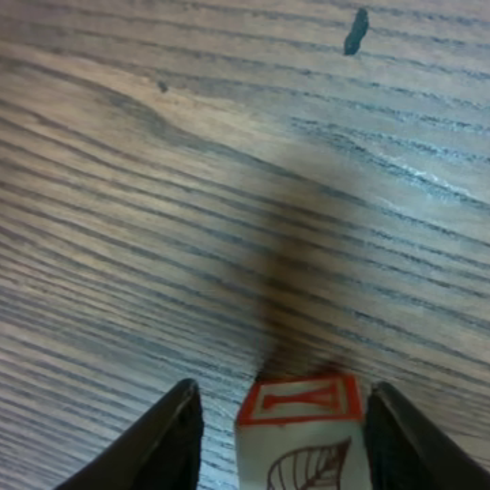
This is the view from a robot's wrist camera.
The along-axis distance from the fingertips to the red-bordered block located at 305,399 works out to 0.01 m.
